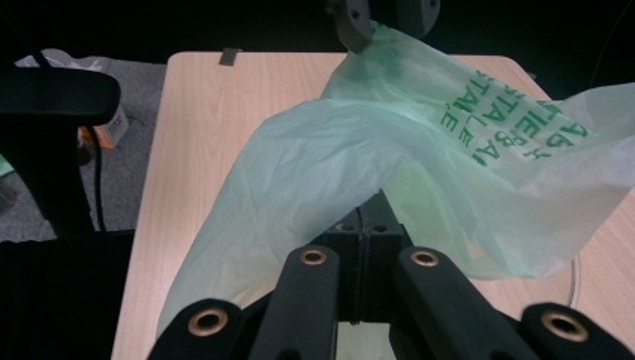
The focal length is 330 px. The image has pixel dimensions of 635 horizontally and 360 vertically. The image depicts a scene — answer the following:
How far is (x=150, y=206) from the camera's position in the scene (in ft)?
1.059

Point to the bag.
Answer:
(337, 150)

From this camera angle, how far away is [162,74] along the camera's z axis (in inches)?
56.69

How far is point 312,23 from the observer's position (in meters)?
0.946

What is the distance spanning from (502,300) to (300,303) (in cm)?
31.6

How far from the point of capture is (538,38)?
4.069ft

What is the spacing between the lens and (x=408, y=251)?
0.252 ft

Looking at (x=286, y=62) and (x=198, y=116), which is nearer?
(x=198, y=116)

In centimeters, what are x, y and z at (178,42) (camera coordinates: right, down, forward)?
(-45.5, -45.2, 106.8)

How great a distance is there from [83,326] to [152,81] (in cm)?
130.4

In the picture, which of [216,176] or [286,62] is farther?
[286,62]

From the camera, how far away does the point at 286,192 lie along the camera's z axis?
0.125m

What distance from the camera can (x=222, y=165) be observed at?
36.6 cm

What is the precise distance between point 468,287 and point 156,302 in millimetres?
273

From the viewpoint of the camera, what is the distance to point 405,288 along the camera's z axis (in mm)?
69

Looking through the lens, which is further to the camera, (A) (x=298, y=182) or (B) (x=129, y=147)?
(B) (x=129, y=147)

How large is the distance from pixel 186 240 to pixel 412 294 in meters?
0.281

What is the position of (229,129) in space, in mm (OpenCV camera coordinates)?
(-107, -62, 401)
